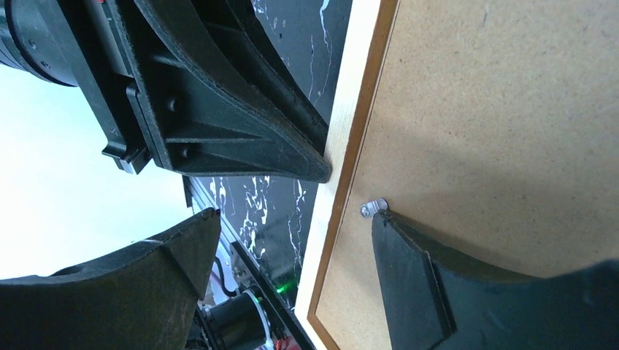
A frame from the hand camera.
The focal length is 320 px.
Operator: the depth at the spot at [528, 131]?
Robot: 9.1 centimetres.
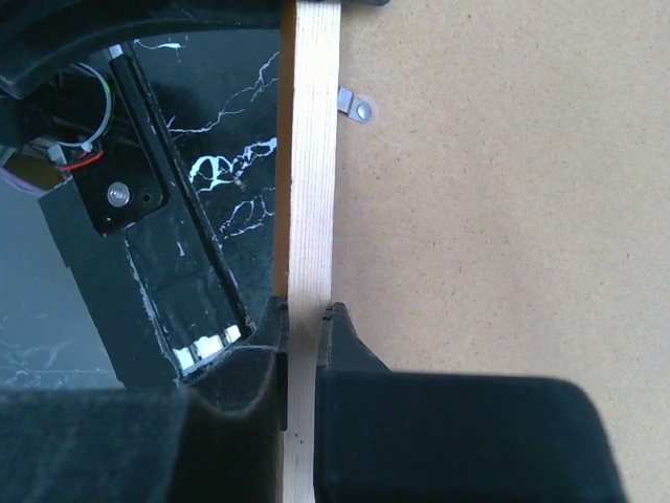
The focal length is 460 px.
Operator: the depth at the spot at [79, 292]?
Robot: 38.2 centimetres.
